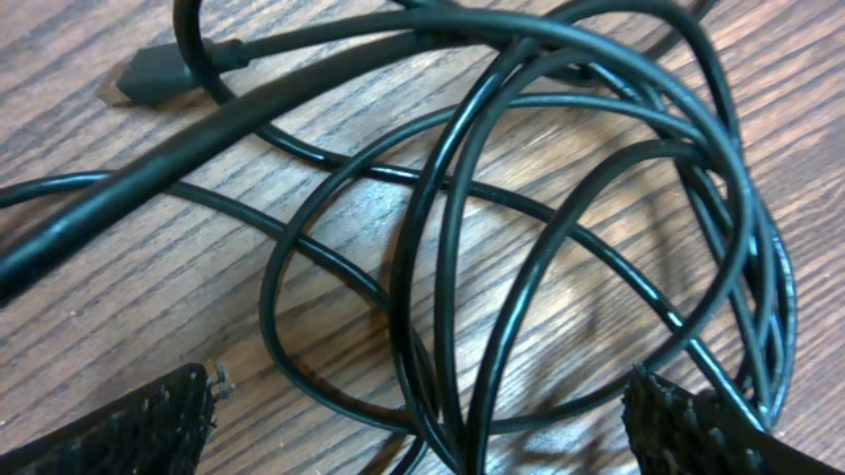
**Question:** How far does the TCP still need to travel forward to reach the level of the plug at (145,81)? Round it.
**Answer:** 4 cm

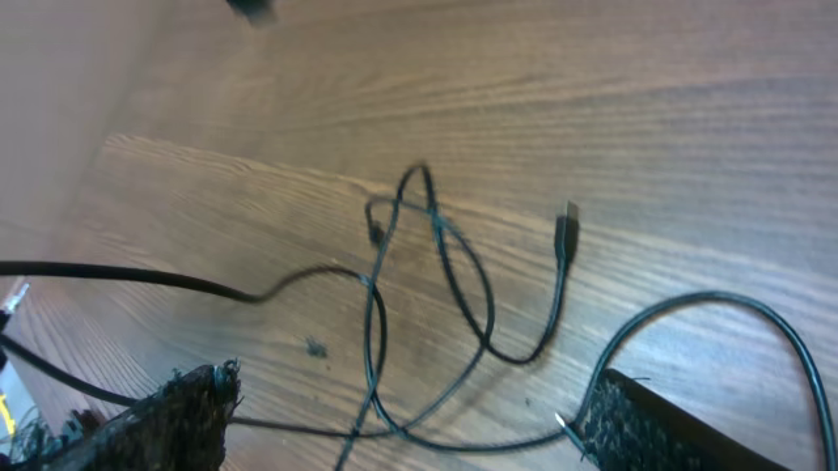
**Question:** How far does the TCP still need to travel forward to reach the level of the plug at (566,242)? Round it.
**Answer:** 19 cm

